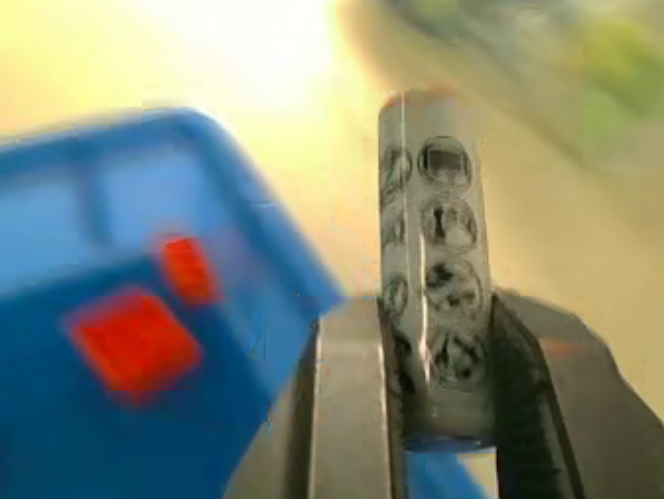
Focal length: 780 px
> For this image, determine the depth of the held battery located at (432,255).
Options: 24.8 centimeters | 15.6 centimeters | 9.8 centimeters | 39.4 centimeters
9.8 centimeters
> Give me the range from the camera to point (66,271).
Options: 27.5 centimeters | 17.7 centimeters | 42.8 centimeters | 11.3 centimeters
27.5 centimeters
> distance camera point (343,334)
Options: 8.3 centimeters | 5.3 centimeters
8.3 centimeters
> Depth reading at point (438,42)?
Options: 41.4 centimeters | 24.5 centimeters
41.4 centimeters
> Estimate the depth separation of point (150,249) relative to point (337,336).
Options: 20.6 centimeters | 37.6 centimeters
20.6 centimeters
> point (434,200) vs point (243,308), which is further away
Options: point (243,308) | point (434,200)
point (243,308)
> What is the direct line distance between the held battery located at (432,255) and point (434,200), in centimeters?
0.9 centimeters.
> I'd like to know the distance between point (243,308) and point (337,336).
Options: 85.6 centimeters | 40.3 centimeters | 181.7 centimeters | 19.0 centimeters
19.0 centimeters
